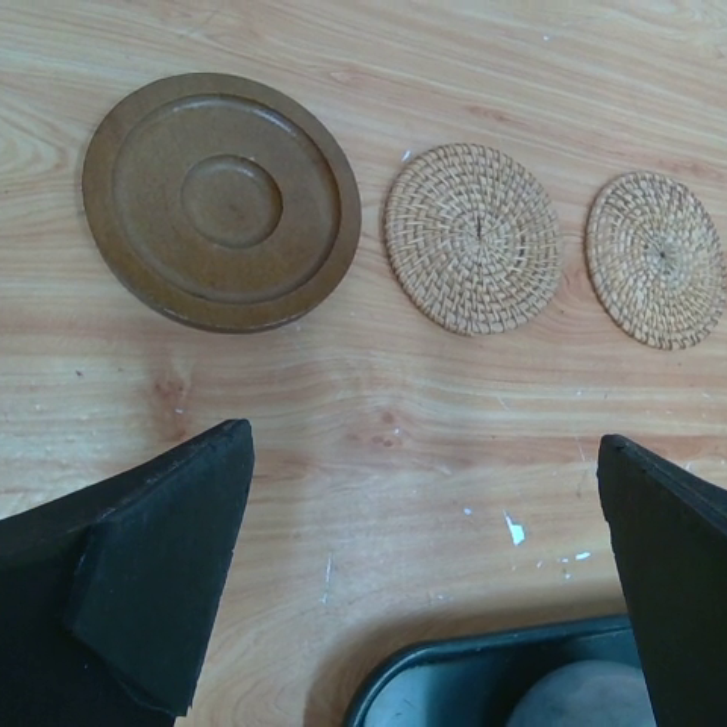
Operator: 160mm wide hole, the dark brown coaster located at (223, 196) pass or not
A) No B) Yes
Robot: B
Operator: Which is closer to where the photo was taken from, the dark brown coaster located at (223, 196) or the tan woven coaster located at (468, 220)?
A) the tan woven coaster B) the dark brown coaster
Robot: B
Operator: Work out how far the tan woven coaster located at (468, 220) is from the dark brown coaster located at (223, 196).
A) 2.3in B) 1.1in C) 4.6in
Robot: C
